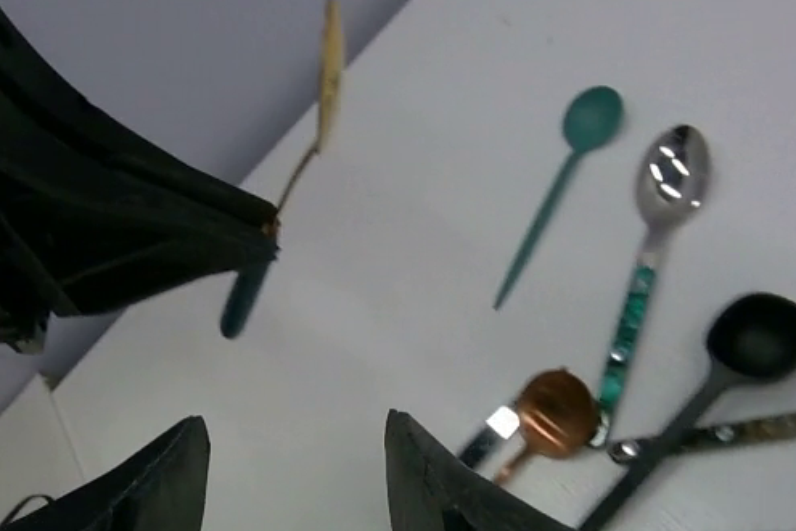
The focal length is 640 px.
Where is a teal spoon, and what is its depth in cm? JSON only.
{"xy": [592, 121], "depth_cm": 44.3}
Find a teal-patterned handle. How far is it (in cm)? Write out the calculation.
Pixel: (621, 351)
Edges: (594, 447), (646, 266)
Size in the image = sqrt((646 - 594)^2 + (447 - 266)^2) = 188 px
Actual size ≈ 11.5 cm
Distance = focal length * actual size / size in the image = 640 * 11.5 / 188 = 39.1 cm
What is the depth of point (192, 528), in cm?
12.8
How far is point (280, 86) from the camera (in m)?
0.64
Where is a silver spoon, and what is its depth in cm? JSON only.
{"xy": [677, 164], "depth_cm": 38.4}
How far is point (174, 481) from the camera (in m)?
0.11
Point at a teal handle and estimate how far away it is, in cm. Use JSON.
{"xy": [545, 213], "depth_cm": 44.5}
